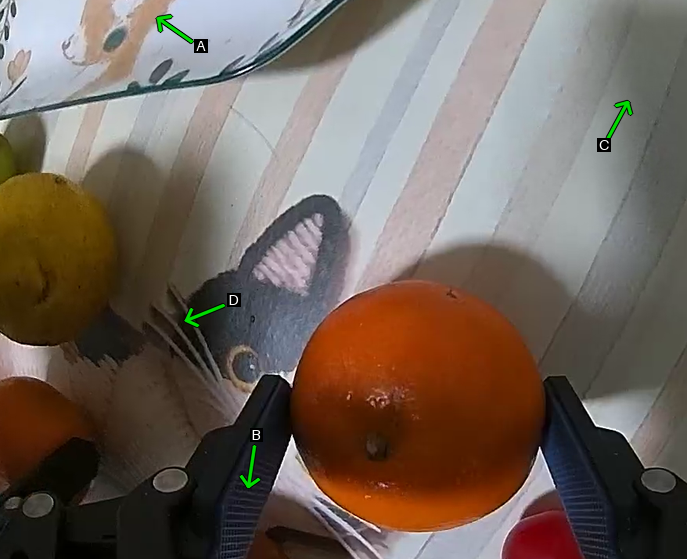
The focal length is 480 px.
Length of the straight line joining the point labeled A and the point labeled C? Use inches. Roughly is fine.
I get 7 inches.
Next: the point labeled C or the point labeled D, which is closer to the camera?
I'd say the point labeled C.
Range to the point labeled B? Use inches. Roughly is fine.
I'd say 3 inches.
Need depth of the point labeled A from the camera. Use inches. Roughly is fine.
I'd estimate 6 inches.
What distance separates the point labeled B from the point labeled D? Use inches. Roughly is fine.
Around 4 inches.
